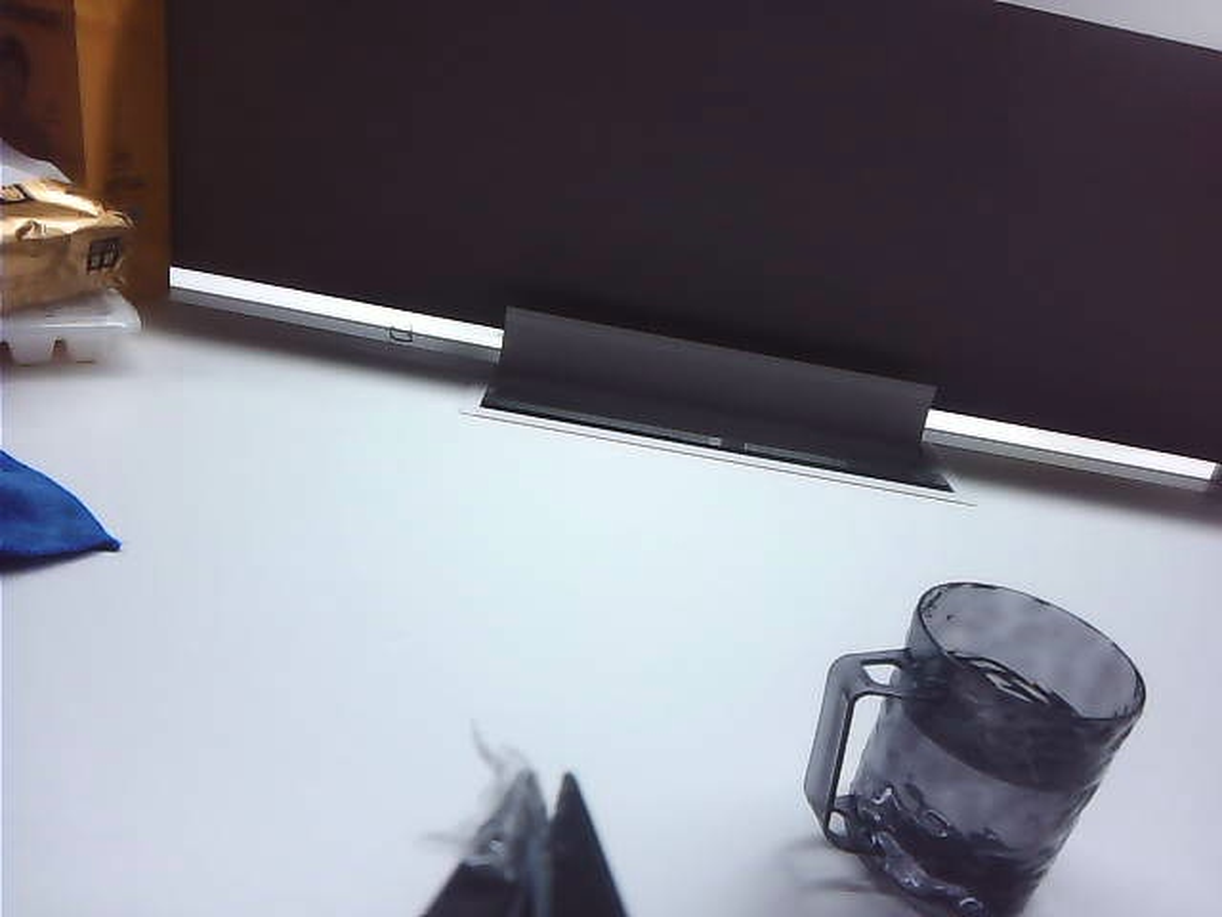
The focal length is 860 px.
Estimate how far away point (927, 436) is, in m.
0.781
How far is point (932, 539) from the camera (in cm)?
58.9
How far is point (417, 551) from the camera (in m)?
0.458
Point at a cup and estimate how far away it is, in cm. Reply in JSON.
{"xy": [1012, 702], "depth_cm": 27.0}
